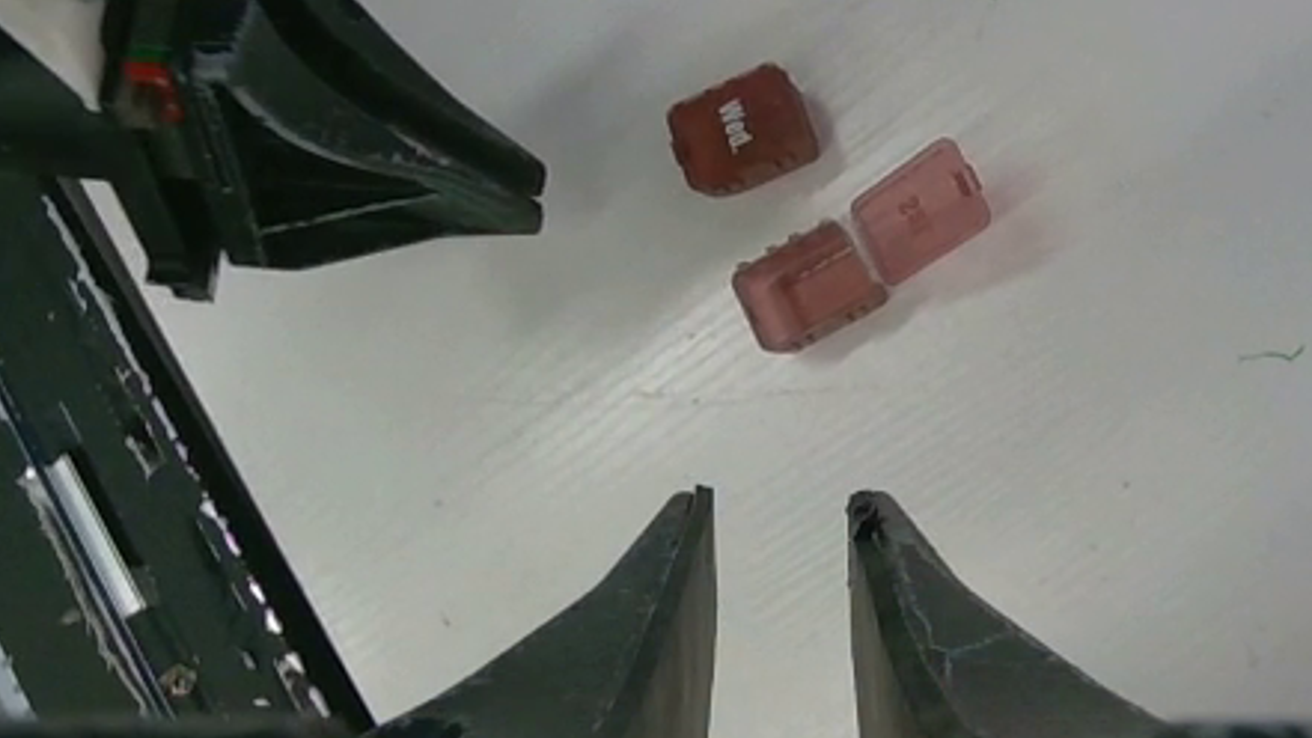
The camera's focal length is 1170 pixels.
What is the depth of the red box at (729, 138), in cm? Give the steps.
Real size ≈ 4.2 cm
Edge pixels: (678, 161), (806, 105)
Apparent size = √((806 - 678)² + (161 - 105)²) = 140 px
Distance from the camera = focal length × real size / apparent size = 1170 × 4.2 / 140 = 35.1 cm
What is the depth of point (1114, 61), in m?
0.334
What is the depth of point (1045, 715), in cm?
7.8
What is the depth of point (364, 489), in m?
0.403
